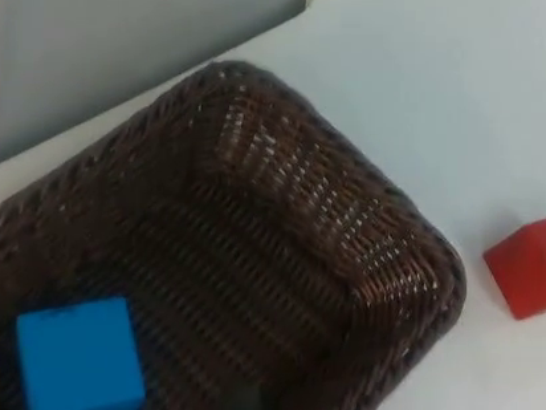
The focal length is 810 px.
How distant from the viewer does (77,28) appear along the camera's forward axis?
45.6 centimetres

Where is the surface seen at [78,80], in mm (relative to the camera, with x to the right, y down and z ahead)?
(-122, -78, 504)

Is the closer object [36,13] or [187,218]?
[36,13]

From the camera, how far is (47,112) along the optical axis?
1.665ft

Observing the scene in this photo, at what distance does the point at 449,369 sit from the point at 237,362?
5.42 inches

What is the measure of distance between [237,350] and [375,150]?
18.4 cm

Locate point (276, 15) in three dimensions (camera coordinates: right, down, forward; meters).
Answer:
(0.002, -0.146, 0.629)

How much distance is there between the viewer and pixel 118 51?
508 millimetres

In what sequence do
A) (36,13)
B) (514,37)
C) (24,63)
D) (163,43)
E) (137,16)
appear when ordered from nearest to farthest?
1. (36,13)
2. (24,63)
3. (137,16)
4. (163,43)
5. (514,37)

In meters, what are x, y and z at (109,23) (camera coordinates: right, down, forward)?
(-0.096, -0.107, 0.474)

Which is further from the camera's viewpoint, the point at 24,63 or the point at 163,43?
the point at 163,43

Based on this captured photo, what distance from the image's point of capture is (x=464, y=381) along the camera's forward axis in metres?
0.495

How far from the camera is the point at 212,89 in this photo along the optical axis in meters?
0.448

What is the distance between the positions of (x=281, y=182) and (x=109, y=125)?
0.113 metres

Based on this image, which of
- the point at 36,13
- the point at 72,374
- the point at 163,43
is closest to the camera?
the point at 72,374

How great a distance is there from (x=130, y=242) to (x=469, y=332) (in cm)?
21.7

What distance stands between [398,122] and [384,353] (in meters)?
0.207

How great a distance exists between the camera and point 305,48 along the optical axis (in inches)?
22.64

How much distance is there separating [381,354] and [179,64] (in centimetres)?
27.2

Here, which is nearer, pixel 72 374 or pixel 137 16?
pixel 72 374

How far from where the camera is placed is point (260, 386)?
43.5 cm

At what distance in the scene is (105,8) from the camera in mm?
460

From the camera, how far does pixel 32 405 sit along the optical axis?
346 mm
